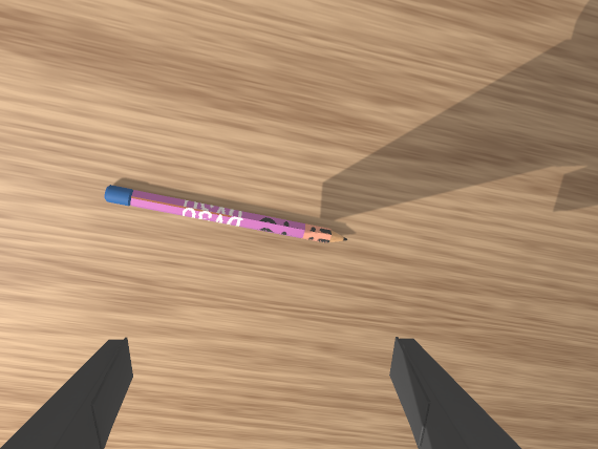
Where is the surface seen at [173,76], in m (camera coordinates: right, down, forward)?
(-0.051, -0.060, 0.154)

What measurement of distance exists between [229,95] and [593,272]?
0.698 feet

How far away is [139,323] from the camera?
19.4 centimetres

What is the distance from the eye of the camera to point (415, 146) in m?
0.181

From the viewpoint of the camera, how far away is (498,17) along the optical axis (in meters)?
0.166

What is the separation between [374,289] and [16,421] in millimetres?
210

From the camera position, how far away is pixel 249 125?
16.6 cm

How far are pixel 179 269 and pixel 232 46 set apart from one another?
10.4 centimetres

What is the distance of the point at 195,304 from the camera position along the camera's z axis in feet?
0.640

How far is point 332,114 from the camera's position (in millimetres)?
170

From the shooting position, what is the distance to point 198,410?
0.221 m

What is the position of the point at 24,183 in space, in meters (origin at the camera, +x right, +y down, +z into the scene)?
(-0.119, -0.018, 0.161)

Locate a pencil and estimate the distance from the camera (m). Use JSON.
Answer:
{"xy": [219, 214], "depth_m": 0.172}

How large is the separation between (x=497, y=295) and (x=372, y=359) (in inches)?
2.99

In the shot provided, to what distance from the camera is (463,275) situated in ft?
0.694
